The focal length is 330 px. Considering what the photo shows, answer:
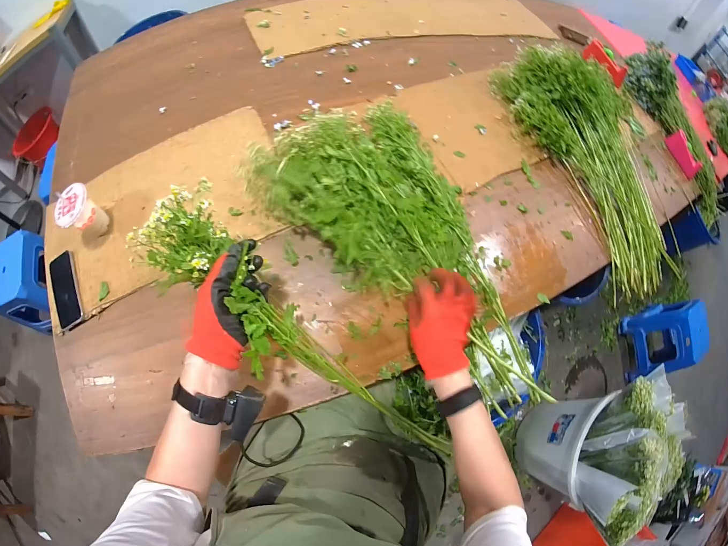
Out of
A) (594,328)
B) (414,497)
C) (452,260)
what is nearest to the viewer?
(414,497)

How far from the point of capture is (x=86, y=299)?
460 mm

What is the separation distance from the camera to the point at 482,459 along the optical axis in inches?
13.72

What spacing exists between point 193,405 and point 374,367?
306mm

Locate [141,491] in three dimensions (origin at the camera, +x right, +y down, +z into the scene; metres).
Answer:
(-0.241, 0.245, 0.237)

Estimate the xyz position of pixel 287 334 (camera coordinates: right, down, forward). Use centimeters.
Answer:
(-9.7, 7.9, 40.3)

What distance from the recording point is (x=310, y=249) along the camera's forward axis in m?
0.561

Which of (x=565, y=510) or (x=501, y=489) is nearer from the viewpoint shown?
(x=501, y=489)

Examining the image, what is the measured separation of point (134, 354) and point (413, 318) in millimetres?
489

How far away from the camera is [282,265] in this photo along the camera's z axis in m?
0.548

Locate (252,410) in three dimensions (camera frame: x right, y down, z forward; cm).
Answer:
(-13.1, 16.5, 35.1)

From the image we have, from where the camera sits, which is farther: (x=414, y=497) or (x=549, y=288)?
(x=549, y=288)

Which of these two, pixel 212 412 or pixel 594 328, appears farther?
pixel 594 328

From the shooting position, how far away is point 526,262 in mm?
618

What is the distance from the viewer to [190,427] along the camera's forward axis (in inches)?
11.95

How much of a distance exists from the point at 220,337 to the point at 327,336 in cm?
22.7

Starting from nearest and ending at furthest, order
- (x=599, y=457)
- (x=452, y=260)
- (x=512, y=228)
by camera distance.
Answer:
(x=452, y=260)
(x=512, y=228)
(x=599, y=457)

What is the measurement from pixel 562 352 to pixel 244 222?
1.526 meters

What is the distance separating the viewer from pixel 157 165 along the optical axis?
1.789 ft

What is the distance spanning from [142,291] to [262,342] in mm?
319

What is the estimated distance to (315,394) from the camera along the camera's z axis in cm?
51.2

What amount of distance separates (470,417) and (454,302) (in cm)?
15.9

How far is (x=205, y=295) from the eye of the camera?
0.340 metres
